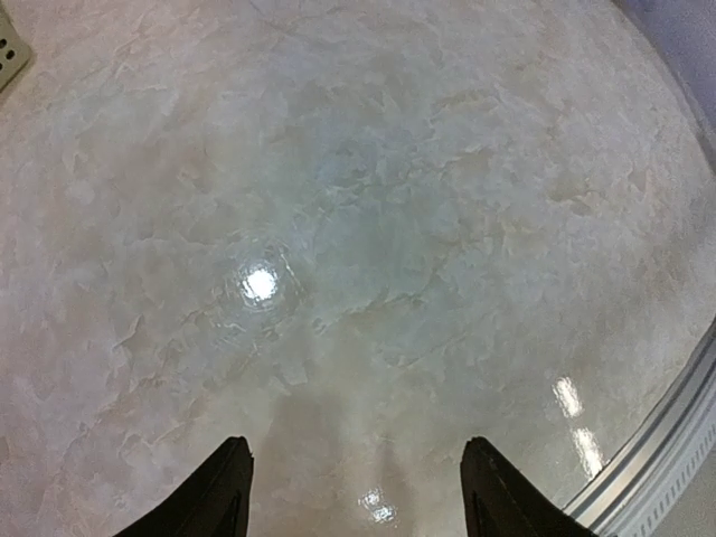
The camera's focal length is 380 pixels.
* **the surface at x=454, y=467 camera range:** 21.7 cm
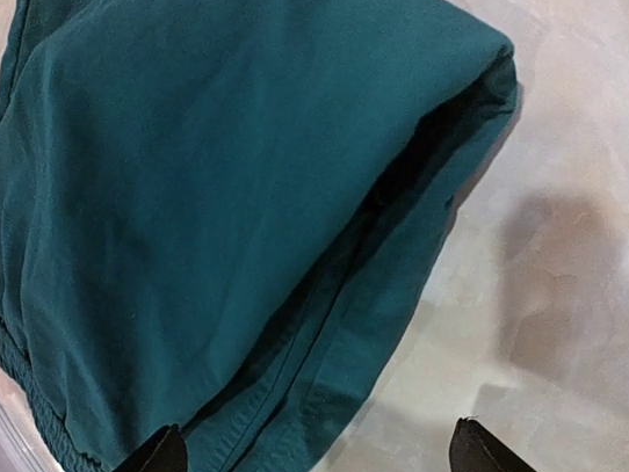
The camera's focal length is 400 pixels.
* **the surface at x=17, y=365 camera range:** 20.7 cm
